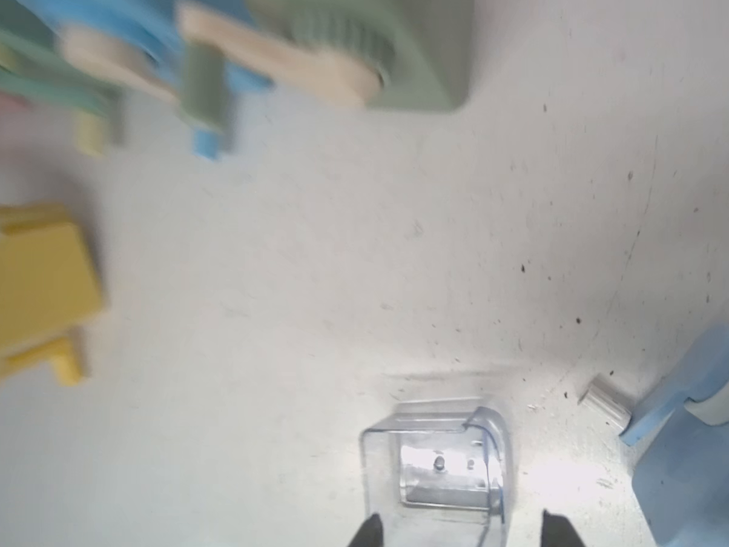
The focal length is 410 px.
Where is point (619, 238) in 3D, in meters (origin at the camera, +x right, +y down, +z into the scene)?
(0.105, -0.014, 0.153)

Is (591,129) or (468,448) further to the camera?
(468,448)

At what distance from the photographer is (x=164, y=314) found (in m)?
0.243

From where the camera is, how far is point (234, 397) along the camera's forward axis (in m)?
0.227

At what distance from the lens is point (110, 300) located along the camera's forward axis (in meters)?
0.258

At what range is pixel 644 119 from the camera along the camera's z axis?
0.150 metres

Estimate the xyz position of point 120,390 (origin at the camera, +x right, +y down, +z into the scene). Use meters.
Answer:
(-0.137, 0.064, 0.257)

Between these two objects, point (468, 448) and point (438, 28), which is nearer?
point (438, 28)

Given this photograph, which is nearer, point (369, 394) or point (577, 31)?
point (577, 31)

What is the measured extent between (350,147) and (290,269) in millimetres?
63

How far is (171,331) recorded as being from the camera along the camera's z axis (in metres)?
0.242

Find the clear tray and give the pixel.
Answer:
(434, 478)

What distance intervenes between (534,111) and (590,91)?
2.3cm

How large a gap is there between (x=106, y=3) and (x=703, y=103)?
21.8 centimetres

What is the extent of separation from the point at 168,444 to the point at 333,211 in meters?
0.158

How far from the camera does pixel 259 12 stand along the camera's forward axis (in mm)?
126

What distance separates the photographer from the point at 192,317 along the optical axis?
236 mm

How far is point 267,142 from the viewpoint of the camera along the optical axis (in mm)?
215
